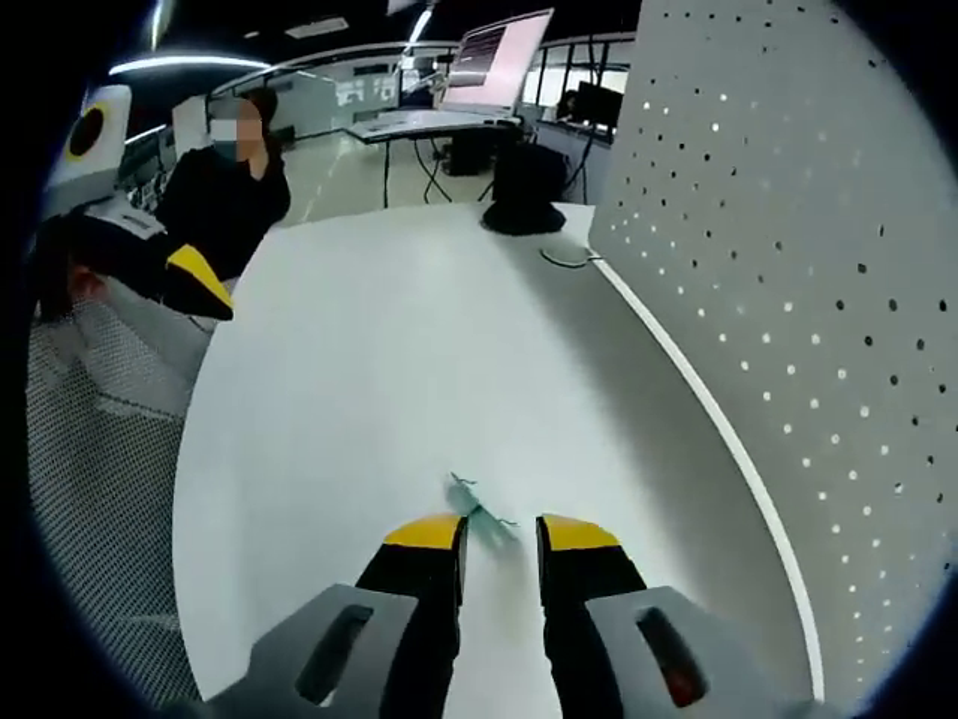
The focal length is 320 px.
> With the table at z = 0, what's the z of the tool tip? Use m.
0.021
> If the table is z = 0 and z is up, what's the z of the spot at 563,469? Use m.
0.000
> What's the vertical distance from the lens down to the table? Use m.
0.152
